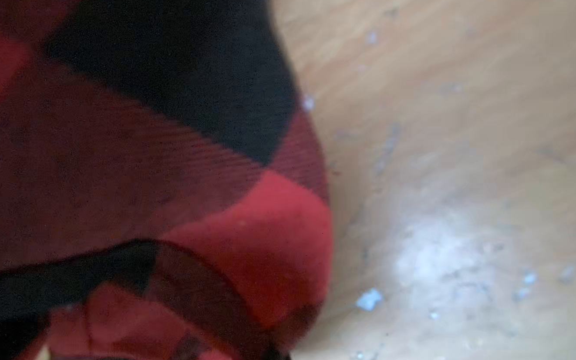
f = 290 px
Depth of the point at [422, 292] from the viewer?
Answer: 8.7 cm
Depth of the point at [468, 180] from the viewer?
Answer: 7.8 cm
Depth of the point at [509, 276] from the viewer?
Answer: 8.4 cm
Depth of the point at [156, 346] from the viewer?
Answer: 9.3 cm
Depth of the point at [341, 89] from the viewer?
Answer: 7.3 cm
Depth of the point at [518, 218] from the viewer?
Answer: 8.0 cm
